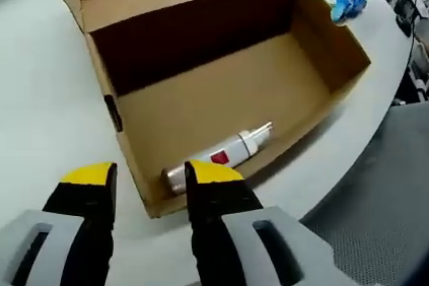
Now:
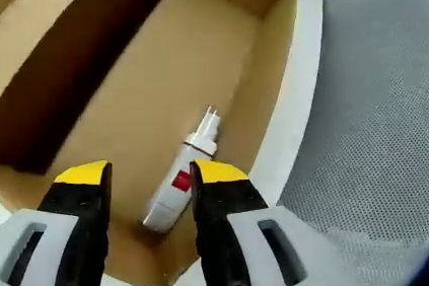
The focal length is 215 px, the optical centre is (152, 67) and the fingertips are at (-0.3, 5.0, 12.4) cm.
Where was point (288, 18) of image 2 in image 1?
[348, 90]
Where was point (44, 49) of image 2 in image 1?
[171, 15]
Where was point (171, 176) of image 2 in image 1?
[213, 151]
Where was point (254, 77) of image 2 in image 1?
[307, 121]
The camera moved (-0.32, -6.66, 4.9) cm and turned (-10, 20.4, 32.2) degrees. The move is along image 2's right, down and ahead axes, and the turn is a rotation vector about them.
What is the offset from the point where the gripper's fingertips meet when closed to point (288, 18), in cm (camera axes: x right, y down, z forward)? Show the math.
In image 1: (348, 90)
Lens distortion: too large to triangulate
Depth ≈ 16.1 cm
Right of the camera ≈ 12.2 cm
Down from the camera ≈ -4.4 cm
From the fingertips = (right, down, depth) - fingertips = (12.2, -4.4, 16.1) - (-0.3, 5.0, 12.4) = (12.5, -9.4, 3.7) cm
Would the fingertips close on that exact spot? no
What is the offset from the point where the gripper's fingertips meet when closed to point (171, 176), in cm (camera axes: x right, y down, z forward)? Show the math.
In image 1: (213, 151)
Lens distortion: too large to triangulate
Depth ≈ 15.7 cm
Right of the camera ≈ 1.6 cm
Down from the camera ≈ 8.8 cm
From the fingertips = (right, down, depth) - fingertips = (1.6, 8.8, 15.7) - (-0.3, 5.0, 12.4) = (1.9, 3.8, 3.3) cm
Would the fingertips close on that exact spot? no
